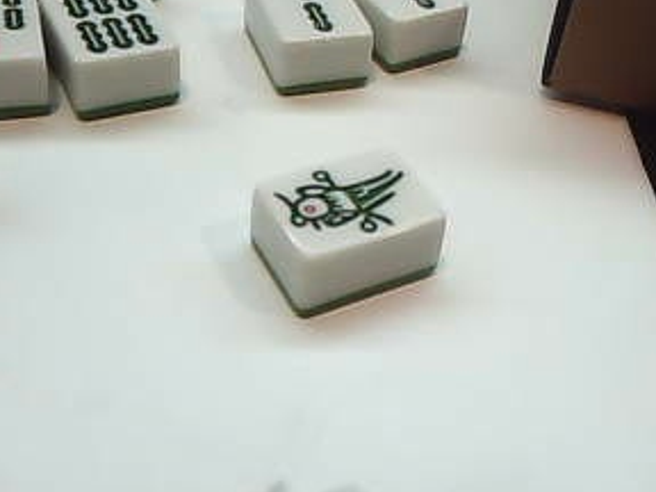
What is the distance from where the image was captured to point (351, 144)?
32.6 centimetres

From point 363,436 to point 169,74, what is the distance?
0.14 metres

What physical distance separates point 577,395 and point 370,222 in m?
0.07

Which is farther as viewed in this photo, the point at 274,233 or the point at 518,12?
the point at 518,12

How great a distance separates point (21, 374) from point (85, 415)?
0.02 metres

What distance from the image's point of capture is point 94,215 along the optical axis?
0.960 ft

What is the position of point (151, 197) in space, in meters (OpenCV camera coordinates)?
(-0.050, -0.014, 0.300)

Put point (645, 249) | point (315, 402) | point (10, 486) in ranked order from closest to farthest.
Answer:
point (10, 486)
point (315, 402)
point (645, 249)

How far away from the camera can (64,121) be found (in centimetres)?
32.0

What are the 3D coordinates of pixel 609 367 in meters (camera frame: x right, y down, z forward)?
(0.073, 0.032, 0.270)

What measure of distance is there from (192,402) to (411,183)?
81mm

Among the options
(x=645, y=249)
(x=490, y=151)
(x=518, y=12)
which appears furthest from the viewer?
(x=518, y=12)

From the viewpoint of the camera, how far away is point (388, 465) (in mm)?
243

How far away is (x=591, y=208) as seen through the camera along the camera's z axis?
1.031 ft

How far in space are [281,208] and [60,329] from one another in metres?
0.06

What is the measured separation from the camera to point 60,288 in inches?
10.75

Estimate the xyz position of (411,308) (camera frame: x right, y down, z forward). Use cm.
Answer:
(2.2, 1.7, 27.8)

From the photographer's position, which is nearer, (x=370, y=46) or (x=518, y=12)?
(x=370, y=46)

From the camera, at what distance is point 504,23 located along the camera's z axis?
1.267 feet

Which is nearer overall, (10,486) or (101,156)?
(10,486)

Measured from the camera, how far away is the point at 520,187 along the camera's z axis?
317mm

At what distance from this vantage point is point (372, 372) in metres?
0.26

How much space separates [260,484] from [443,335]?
0.209ft
